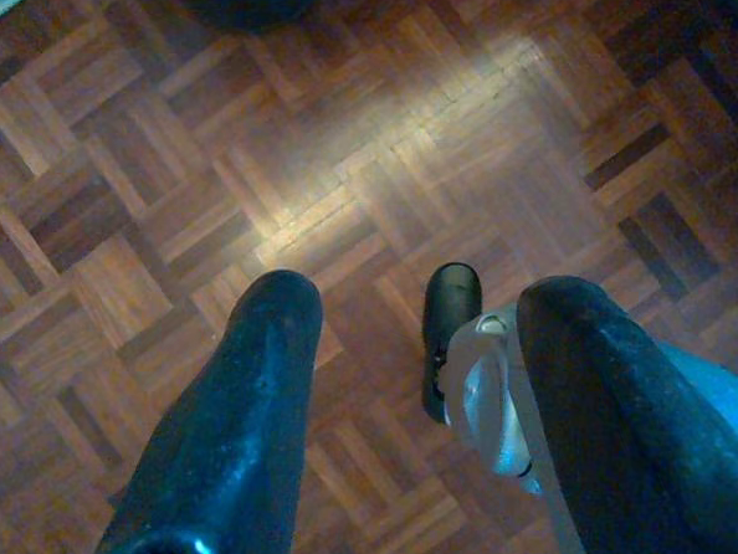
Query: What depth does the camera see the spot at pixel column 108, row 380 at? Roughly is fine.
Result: 673mm
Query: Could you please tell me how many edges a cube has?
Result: A cube has twelve edges.
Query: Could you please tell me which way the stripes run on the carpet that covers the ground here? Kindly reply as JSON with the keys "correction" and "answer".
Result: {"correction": "The ground isn't covered by a striped carpet; it is bare wood laid in a patterned arrangement of small strips.", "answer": null}
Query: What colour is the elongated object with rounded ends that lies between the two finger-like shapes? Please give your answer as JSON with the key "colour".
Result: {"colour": "black"}
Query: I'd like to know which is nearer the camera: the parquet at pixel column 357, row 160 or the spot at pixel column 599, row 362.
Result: The spot at pixel column 599, row 362
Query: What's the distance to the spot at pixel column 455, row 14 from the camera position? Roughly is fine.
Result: 645mm
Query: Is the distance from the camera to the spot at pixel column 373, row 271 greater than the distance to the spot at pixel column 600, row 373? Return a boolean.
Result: True
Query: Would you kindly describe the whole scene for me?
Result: The camera looks down at a patterned floor made of small wooden strips in various browns, with a bright streak of light across it. Two dark, rounded finger-like shapes reach in from the bottom edge. Between them, nearer the right one, are a black elongated object with rounded ends and a pale, curved, shiny object.
